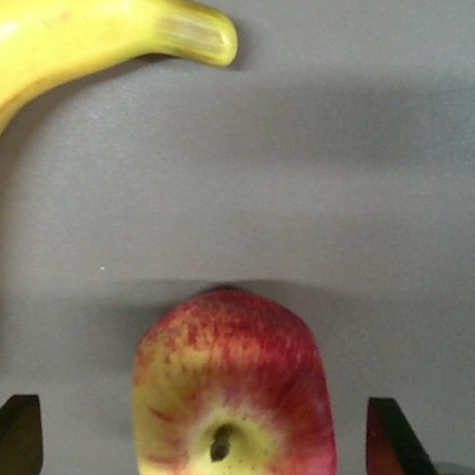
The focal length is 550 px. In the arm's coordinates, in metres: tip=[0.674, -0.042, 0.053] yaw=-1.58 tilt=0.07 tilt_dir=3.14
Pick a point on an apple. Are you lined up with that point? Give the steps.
Apple: at (231, 412)
Spot straight below the gripper: (203, 427)
Offset right in the picture ≈ 0.008 m
Offset up in the picture ≈ 0.007 m
Picture right, in the arm's axes = (cos(yaw), sin(yaw)) = (cos(-1.58), sin(-1.58)) = (-0.009, -1.000)
Picture up, in the arm's axes = (-sin(yaw), cos(yaw)) = (1.000, -0.009)
Move = offset right * picture right + offset up * picture up = 0.008 * (-0.009, -1.000) + 0.007 * (1.000, -0.009) = (0.007, -0.008) m
New position = tip + move = (0.674, -0.042) + (0.007, -0.008) = (0.681, -0.050) m
Distance to move = sqrt(0.007^2 + (-0.008)^2) = 0.011 m
Lined up (within 0.02 m)? 0.011 < 0.02, so yes
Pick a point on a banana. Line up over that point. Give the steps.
Banana: at (44, 23)
Spot straight below the gripper: (203, 427)
Offset right in the picture ≈ -0.046 m
Offset up in the picture ≈ 0.120 m
Picture right, in the arm's axes = (cos(yaw), sin(yaw)) = (cos(-1.58), sin(-1.58)) = (-0.009, -1.000)
Picture up, in the arm's axes = (-sin(yaw), cos(yaw)) = (1.000, -0.009)
Move = offset right * picture right + offset up * picture up = -0.046 * (-0.009, -1.000) + 0.120 * (1.000, -0.009) = (0.120, 0.045) m
New position = tip + move = (0.674, -0.042) + (0.120, 0.045) = (0.794, 0.003) m
Distance to move = sqrt(0.120^2 + 0.045^2) = 0.128 m
Already lined up (within 0.02 m)? 0.128 >= 0.02, so no
